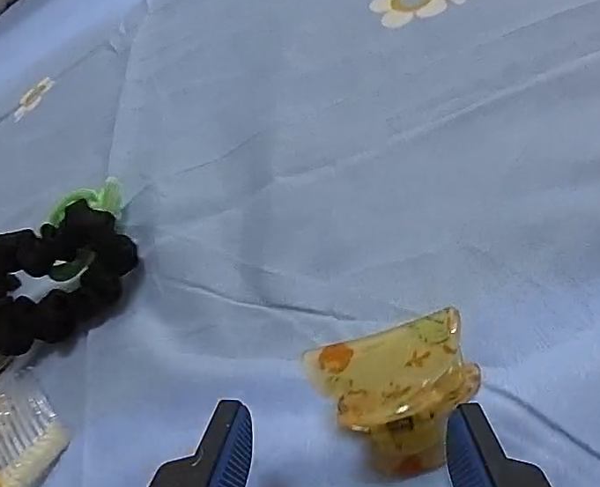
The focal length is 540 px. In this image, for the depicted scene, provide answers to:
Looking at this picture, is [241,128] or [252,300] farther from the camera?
[241,128]

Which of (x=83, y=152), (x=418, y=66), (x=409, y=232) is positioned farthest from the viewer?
(x=83, y=152)

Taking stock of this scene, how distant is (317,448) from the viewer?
14.5 cm

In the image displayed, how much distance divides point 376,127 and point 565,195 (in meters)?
0.08

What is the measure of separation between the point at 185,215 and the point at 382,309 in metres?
0.11

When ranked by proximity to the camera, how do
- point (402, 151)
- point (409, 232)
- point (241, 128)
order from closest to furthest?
point (409, 232)
point (402, 151)
point (241, 128)

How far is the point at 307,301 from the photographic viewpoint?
17.9 centimetres

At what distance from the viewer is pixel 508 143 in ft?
0.60

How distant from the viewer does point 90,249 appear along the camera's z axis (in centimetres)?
21.9

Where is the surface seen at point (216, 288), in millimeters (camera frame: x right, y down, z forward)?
(-31, 17, 201)

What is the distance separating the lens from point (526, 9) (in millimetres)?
224

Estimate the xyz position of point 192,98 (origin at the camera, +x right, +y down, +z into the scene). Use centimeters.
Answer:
(-6.0, -8.1, 29.1)

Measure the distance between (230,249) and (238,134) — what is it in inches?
2.73

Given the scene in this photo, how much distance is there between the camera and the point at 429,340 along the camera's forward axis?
0.12 meters

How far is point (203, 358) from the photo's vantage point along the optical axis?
0.18m

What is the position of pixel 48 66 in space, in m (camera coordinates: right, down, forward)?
(-0.234, -0.166, 0.447)

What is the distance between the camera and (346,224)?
0.630 ft

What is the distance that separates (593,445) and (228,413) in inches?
3.46

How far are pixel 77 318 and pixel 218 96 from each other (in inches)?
5.37

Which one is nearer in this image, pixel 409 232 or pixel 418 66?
pixel 409 232

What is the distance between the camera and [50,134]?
1.167 ft

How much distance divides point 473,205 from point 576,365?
0.218 ft

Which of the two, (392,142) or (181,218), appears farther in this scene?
(181,218)
